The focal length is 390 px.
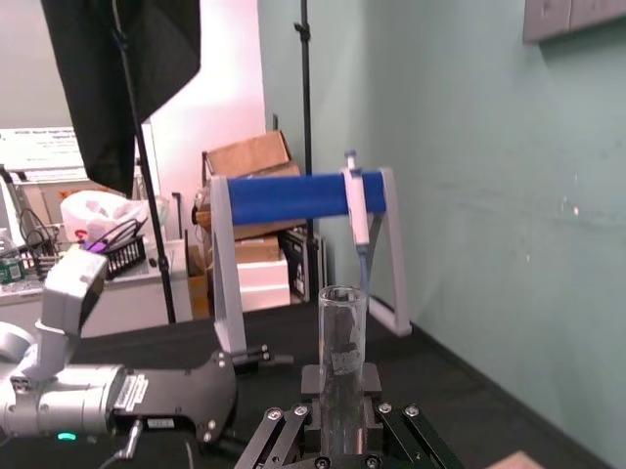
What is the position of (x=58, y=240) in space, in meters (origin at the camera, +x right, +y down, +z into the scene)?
(-0.937, 0.000, 1.384)

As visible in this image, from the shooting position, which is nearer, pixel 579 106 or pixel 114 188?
pixel 579 106

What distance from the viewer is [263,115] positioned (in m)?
2.62

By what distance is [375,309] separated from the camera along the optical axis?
72.8cm

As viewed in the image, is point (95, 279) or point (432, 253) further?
point (432, 253)

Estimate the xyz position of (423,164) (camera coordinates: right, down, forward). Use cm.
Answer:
(29.1, -20.9, 105.5)

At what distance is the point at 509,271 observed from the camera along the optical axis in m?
0.82

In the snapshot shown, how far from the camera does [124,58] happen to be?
962 millimetres

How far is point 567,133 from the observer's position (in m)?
0.67

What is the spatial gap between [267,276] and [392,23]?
110.3 centimetres

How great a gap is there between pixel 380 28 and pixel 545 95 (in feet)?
2.14

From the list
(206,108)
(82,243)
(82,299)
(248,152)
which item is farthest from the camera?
(206,108)

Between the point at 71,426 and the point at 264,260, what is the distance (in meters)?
1.50

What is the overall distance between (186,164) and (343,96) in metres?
1.42

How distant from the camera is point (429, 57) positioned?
0.98 metres

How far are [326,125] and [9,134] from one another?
1932mm

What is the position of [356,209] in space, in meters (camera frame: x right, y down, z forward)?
(0.062, -0.048, 0.599)

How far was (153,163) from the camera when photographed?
2410 millimetres

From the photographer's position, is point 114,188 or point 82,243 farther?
point 82,243

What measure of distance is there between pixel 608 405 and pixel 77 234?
1.49 m

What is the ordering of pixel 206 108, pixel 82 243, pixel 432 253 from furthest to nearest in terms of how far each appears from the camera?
1. pixel 206 108
2. pixel 82 243
3. pixel 432 253

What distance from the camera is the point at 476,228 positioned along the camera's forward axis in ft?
2.94

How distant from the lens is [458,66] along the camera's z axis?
2.920ft
